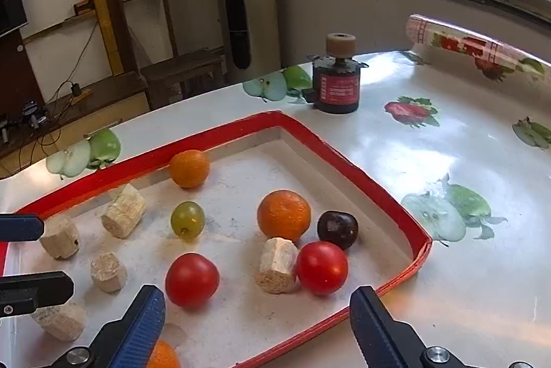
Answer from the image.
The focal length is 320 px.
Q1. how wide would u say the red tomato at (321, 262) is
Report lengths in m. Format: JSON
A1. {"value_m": 0.031}

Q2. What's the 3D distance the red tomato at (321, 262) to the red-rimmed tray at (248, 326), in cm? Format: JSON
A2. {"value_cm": 5.8}

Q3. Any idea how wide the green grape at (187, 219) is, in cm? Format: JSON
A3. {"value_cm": 2.6}

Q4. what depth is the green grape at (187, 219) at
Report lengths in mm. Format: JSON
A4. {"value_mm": 231}

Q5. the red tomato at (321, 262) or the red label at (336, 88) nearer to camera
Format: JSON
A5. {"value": "red tomato"}

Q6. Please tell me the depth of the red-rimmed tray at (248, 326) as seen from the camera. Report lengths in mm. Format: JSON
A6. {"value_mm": 184}

